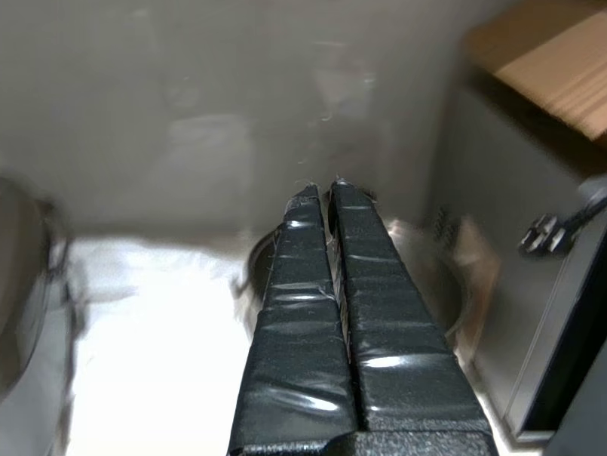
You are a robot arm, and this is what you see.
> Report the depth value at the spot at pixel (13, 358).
About 32.6 cm from the camera.
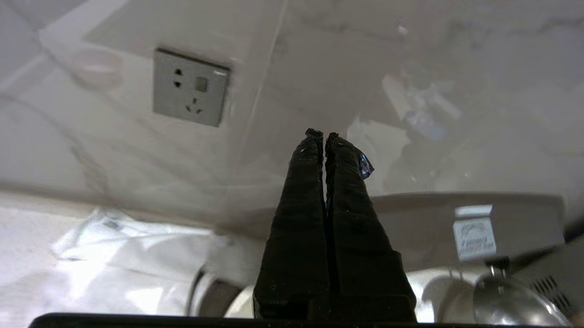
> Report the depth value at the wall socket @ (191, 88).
About 39.3 cm from the camera.
